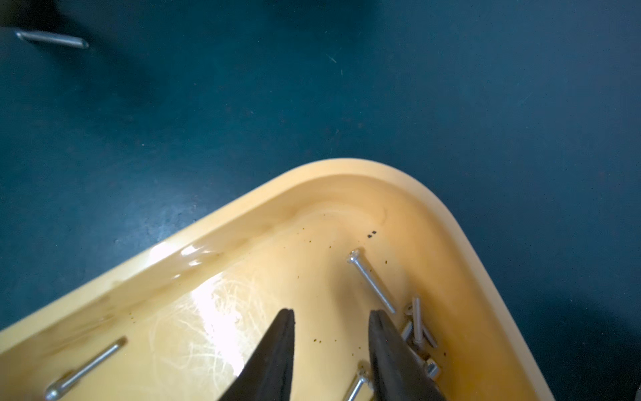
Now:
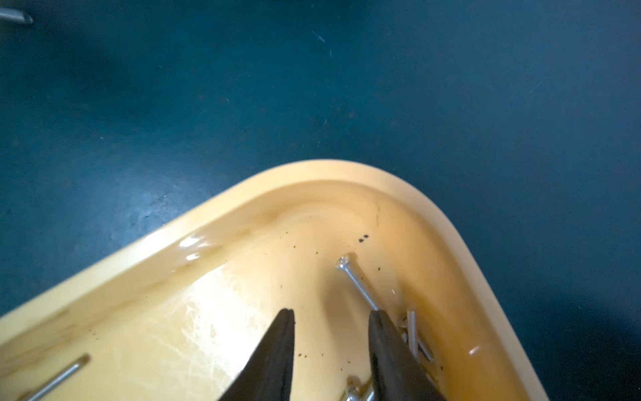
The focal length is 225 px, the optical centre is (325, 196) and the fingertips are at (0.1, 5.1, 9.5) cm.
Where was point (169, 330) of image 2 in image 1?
[198, 315]
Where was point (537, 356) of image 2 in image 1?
[536, 345]
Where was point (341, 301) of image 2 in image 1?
[351, 291]
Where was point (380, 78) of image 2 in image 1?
[385, 92]
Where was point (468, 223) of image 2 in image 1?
[469, 222]
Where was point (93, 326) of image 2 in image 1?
[132, 310]
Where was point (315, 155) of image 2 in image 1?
[329, 157]
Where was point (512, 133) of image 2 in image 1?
[505, 141]
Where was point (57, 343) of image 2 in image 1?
[100, 324]
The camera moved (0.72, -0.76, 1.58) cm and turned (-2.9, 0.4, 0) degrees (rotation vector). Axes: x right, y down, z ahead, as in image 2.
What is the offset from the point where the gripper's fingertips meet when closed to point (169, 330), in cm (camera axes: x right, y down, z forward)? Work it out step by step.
Same point in image 1: (198, 315)
Lens distortion: small
Without the rotation = (198, 315) rotated by (2.9, -0.4, 0) degrees = (199, 301)
Disparity in x = 199 - 169 = 30 px
Pixels from centre = 199 - 325 = -126 px
Depth = (focal length * move right - pixels from centre * move ahead) / disparity = (225 * 0.72 - (-126) * 1.58) / 30 = (162 - (-199.08)) / 30 = 361.08 / 30 = 12.0 cm
Right of the camera ~ -8.3 cm
Down from the camera ~ 6.7 cm
From the fingertips = (right, down, depth) - fingertips = (-8.3, 6.7, 12.0) - (0.1, 5.1, 9.5) = (-8.4, 1.6, 2.5) cm
Between the fingers? no
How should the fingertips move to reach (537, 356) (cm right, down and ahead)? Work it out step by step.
Same point in image 1: (536, 345)
Lens distortion: small
Without the rotation = (536, 345) rotated by (2.9, -0.4, 0) degrees = (527, 328)
Disparity in y = 328 - 356 = -28 px
Pixels from centre = 328 - 196 = 132 px
Depth = (focal length * move down - pixels from centre * move ahead) / disparity = (225 * (-0.76) - 132 * 1.58) / (-28) = (-171 - 208.56) / (-28) = -379.56 / (-28) = 13.6 cm
Right of the camera ~ 12.8 cm
Down from the camera ~ 9.0 cm
From the fingertips = (right, down, depth) - fingertips = (12.8, 9.0, 13.6) - (0.1, 5.1, 9.5) = (12.7, 3.9, 4.1) cm
Between the fingers? no
